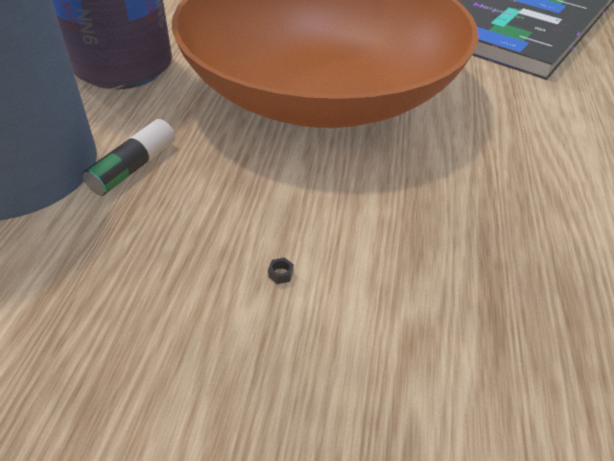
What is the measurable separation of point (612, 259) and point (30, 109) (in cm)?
25.5

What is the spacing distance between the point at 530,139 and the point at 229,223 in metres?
0.173

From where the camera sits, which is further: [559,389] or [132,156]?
[132,156]

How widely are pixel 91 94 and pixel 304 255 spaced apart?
17.7cm

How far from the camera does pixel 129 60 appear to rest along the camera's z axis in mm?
311

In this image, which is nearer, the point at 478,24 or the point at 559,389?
the point at 559,389

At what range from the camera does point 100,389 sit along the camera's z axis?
0.624 feet

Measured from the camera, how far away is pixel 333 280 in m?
0.227

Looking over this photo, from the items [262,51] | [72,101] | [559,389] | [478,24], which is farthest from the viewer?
[478,24]

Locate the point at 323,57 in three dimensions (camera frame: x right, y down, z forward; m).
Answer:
(0.011, -0.112, 0.353)

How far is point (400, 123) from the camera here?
1.016 ft

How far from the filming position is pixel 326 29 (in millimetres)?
367

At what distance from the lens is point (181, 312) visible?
214mm

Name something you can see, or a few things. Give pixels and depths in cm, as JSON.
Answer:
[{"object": "bowl", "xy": [325, 55], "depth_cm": 35.5}, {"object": "battery", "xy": [129, 157], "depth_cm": 26.2}]

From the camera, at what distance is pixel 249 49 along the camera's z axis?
0.348m

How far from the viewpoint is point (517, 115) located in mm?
318

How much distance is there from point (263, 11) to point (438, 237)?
206 millimetres

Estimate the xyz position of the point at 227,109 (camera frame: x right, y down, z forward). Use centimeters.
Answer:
(-4.6, -7.0, 31.5)
